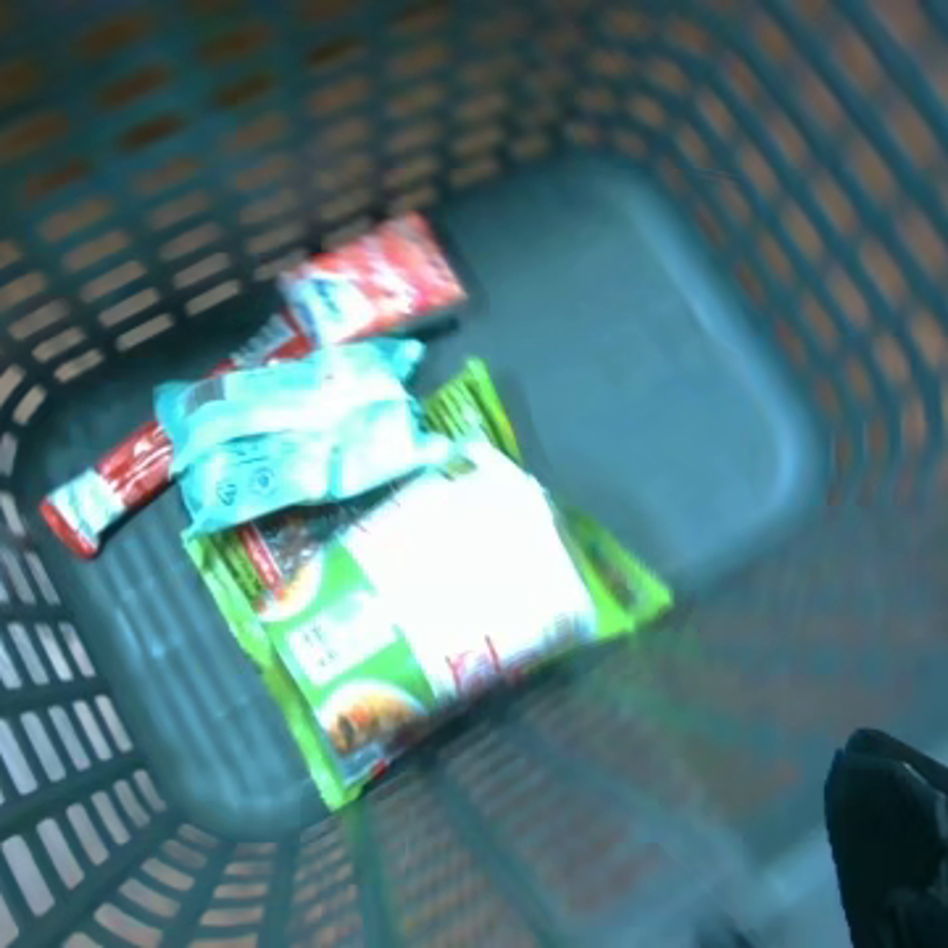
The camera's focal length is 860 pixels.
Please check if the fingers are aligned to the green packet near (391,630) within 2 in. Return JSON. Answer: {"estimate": false}
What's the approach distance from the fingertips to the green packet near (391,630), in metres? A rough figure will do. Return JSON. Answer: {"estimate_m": 0.18}
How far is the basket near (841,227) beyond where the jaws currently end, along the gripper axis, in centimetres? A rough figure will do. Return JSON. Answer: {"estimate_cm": 30}
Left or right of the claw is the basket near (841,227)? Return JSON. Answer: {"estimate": "right"}
